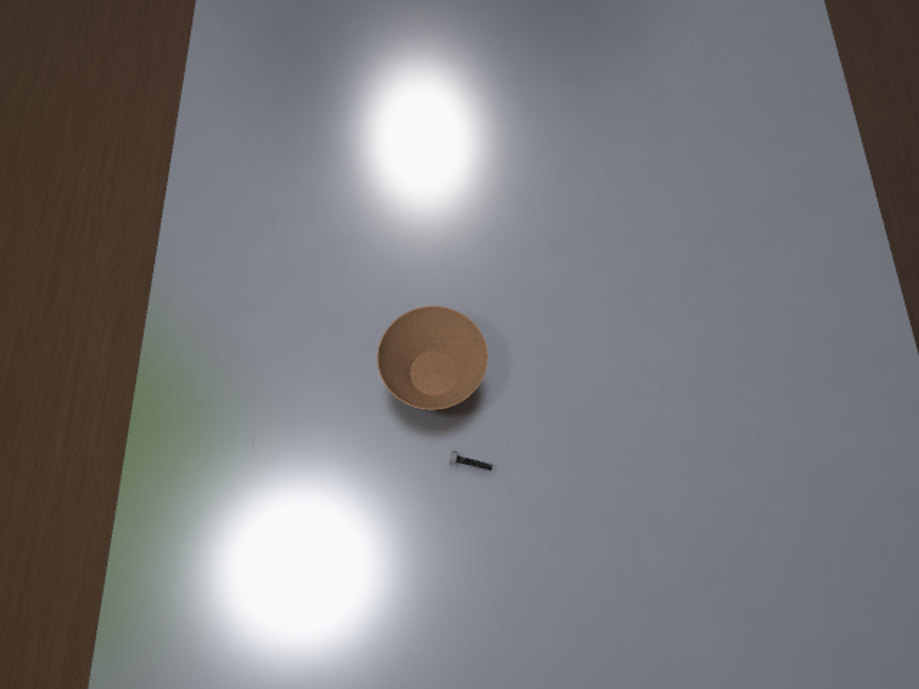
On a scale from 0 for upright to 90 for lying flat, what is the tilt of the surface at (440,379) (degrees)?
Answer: 90 degrees
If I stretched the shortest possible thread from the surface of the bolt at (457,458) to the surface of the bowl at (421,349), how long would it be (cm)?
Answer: 5.6 cm
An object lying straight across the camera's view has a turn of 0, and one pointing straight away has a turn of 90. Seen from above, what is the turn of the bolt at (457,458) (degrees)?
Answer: 14 degrees
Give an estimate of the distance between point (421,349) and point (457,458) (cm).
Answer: 14.9 cm
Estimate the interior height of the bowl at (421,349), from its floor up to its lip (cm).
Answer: 5.8 cm
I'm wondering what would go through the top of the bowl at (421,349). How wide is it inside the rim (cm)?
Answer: 12.9 cm
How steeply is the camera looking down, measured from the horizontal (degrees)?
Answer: 68 degrees
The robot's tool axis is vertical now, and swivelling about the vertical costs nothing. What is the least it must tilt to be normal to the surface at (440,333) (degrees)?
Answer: 56 degrees
